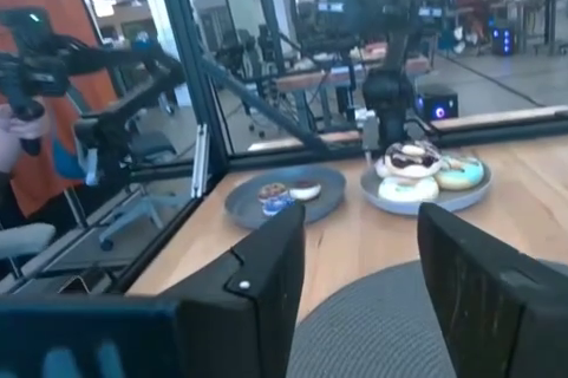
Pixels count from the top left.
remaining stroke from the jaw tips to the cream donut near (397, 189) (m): 0.383
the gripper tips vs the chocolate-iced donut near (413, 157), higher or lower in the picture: lower
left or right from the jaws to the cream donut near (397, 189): right
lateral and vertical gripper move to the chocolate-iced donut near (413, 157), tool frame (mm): right 111, down 125
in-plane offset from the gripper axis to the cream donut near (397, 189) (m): right 0.084, down 0.160
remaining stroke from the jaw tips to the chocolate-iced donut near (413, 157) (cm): 41.5
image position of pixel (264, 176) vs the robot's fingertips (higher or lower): higher
